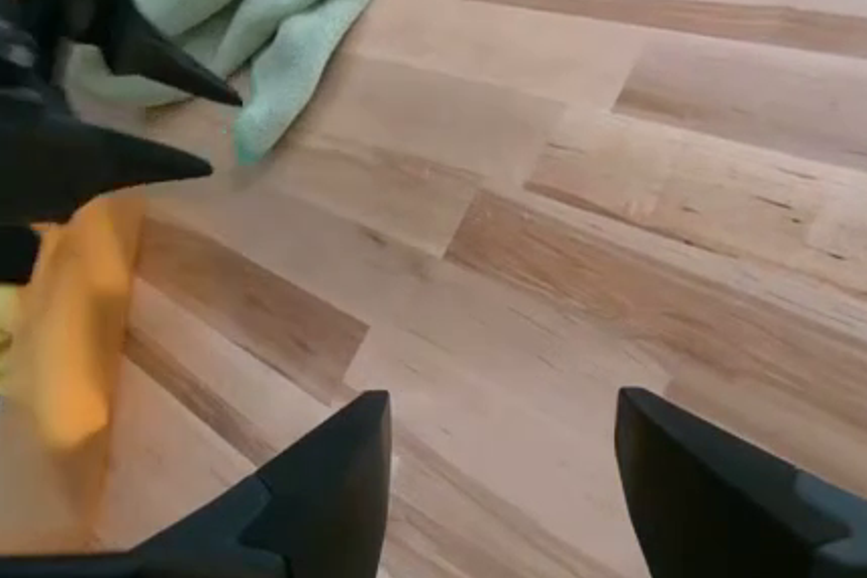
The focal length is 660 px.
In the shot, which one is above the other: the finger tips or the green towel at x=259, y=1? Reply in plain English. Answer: The green towel at x=259, y=1 appears above the finger tips in the shot.
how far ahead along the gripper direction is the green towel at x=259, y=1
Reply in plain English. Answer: Ignoring sideways offset, the green towel is ahead of the fingertips along the approach axis by 0.347 m.
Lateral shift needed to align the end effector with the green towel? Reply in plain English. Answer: Compared with the fingertips, the green towel sits off to the side by 0.126 m left.
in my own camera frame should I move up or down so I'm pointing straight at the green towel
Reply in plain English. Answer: The gripper, to aim squarely at the green towel, must move in the image up.
